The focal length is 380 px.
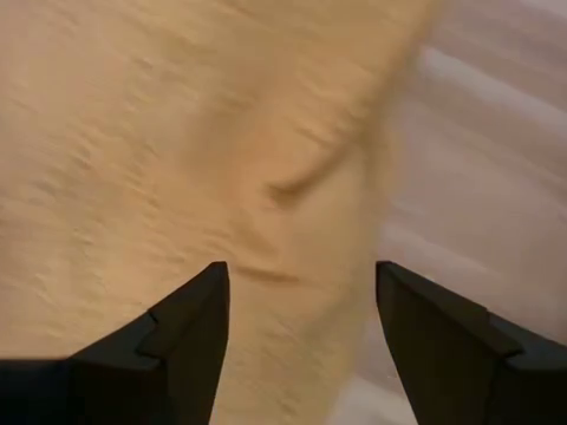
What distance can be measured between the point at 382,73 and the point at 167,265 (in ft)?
0.46

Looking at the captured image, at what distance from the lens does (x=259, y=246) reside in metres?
0.17

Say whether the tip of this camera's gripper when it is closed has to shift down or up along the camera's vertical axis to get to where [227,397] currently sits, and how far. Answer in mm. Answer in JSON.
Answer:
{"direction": "down", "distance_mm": 65}

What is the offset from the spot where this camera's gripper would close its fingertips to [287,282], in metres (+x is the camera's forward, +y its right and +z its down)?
(0.065, -0.005, 0.013)

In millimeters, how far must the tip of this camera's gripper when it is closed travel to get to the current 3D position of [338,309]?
76

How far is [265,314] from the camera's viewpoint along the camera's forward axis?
17.3 centimetres

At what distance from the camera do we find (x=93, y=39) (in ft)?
0.57

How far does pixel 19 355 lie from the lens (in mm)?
170

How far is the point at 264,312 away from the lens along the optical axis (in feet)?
0.57

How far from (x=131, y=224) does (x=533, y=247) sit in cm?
20.3

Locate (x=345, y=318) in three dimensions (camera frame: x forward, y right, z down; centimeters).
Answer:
(18.1, 2.9, 5.0)

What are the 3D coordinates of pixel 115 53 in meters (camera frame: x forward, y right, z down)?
(0.176, -0.079, -0.074)

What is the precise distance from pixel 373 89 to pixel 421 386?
151 millimetres

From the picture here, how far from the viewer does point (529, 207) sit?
20.3 cm

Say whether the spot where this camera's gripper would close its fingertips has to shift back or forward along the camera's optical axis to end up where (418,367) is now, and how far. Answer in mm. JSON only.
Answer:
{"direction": "back", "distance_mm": 26}

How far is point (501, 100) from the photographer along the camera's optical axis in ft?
0.66

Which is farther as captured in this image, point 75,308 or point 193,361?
point 75,308

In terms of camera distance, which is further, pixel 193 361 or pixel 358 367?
pixel 358 367

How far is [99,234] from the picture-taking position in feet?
0.57

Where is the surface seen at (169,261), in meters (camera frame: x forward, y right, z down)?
(0.171, -0.052, 0.022)

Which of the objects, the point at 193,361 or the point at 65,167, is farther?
the point at 65,167

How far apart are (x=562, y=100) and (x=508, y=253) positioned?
8.6 cm

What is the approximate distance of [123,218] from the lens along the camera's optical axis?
0.17 metres

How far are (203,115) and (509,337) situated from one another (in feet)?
0.48

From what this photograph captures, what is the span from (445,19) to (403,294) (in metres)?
0.17
